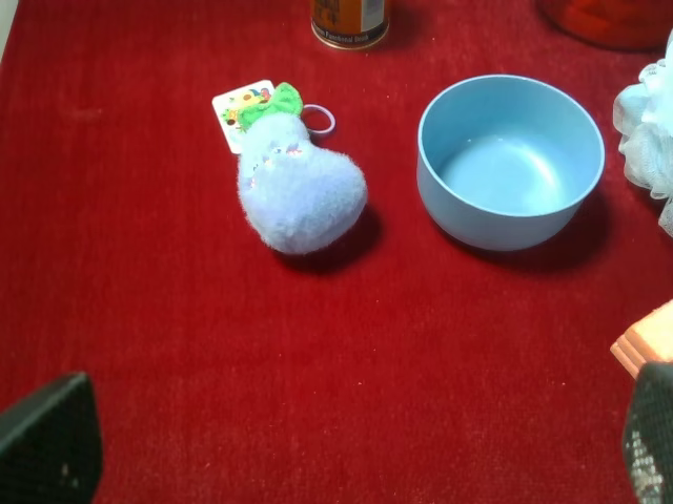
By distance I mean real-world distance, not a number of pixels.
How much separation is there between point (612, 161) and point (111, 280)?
35.3cm

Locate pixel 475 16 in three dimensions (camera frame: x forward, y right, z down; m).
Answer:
(0.543, 0.117, -0.197)

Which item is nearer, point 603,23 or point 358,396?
point 358,396

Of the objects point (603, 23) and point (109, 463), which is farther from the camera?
point (603, 23)

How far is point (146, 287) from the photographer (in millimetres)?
406

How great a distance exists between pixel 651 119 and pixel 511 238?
0.402ft

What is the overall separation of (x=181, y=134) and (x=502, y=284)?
25.3cm

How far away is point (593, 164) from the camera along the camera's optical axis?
1.302 ft

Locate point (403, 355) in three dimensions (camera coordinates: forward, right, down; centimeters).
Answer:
(38.1, 4.0, 6.3)

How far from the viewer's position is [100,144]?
18.48 inches

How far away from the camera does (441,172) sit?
0.45 m

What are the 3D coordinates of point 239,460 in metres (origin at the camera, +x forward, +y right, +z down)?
(0.350, -0.053, 0.115)

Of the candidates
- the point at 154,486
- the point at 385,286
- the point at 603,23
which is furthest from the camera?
the point at 603,23

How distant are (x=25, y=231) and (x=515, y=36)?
0.40 meters

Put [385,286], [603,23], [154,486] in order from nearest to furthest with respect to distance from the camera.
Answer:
[154,486]
[385,286]
[603,23]

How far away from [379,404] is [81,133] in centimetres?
29.5

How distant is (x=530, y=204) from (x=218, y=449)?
0.25 meters

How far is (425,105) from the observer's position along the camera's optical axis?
1.605 feet

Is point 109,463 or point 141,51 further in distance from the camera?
point 141,51

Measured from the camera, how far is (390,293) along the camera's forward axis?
1.323ft

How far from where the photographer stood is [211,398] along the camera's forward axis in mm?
368

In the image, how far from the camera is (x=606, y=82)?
1.644 feet

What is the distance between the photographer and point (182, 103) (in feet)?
1.61
